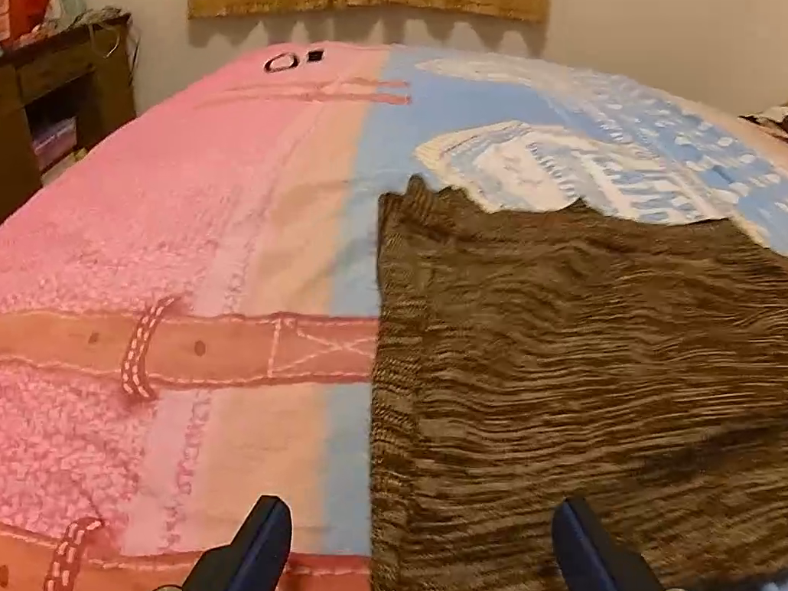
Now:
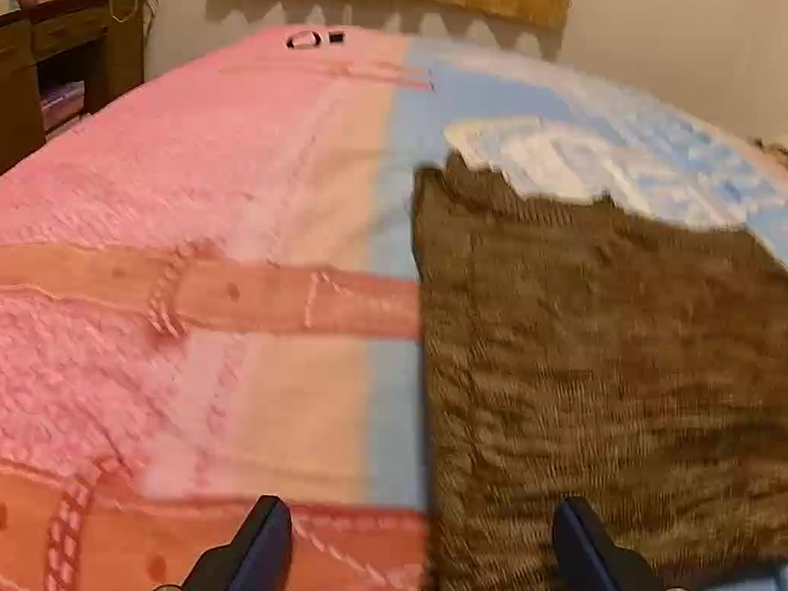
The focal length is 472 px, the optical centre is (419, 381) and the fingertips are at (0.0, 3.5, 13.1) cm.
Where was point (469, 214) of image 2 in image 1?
[430, 240]
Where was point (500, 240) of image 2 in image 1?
[461, 266]
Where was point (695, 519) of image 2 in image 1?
[662, 545]
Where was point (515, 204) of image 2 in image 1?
[479, 223]
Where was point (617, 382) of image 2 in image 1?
[577, 409]
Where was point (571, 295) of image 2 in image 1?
[533, 318]
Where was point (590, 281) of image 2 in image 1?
[555, 299]
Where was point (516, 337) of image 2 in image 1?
[465, 374]
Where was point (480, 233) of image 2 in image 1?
[438, 261]
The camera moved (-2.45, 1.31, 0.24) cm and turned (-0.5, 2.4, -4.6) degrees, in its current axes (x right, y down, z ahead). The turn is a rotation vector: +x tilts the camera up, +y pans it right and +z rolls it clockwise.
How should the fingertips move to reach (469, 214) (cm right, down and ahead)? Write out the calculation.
In image 1: (430, 240)
Lens distortion: small
Corrected for the turn = (430, 240) rotated by (0.5, -2.4, 4.6) degrees = (422, 236)
Disparity in x = 422 - 469 = -47 px
Pixels from centre = 422 - 419 = 3 px
Depth = (focal length * move right - pixels from centre * move ahead) / disparity = (472 * (-2.45) - 3 * 0.24) / (-47) = (-1156.4 - 0.72) / (-47) = -1157.12 / (-47) = 24.6 cm
Right of the camera ~ 2.8 cm
Down from the camera ~ -9.2 cm
From the fingertips = (right, down, depth) - fingertips = (2.8, -9.2, 24.6) - (0.0, 3.5, 13.1) = (2.8, -12.7, 11.5) cm
Between the fingers? no
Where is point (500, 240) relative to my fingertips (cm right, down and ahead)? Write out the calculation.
In image 1: (461, 266)
Lens distortion: small
Corrected for the turn = (461, 266) rotated by (0.5, -2.4, 4.6) degrees = (450, 265)
Disparity in x = 450 - 500 = -50 px
Pixels from centre = 450 - 419 = 31 px
Depth = (focal length * move right - pixels from centre * move ahead) / disparity = (472 * (-2.45) - 31 * 0.24) / (-50) = (-1156.4 - 7.44) / (-50) = -1163.84 / (-50) = 23.3 cm
Right of the camera ~ 4.2 cm
Down from the camera ~ -7.3 cm
From the fingertips = (right, down, depth) - fingertips = (4.2, -7.3, 23.3) - (0.0, 3.5, 13.1) = (4.2, -10.8, 10.2) cm
Between the fingers? no
